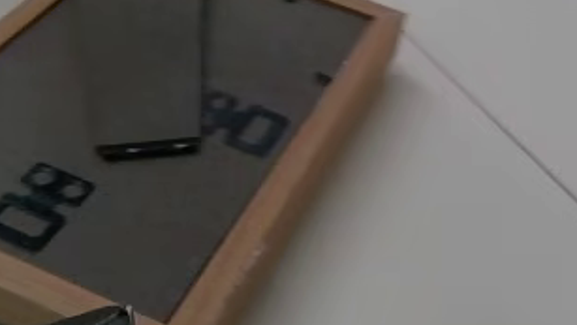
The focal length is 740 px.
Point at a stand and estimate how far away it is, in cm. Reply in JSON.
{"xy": [147, 34], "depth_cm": 24.2}
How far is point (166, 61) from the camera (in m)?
0.235
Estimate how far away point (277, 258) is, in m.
0.220
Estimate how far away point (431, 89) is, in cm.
28.9
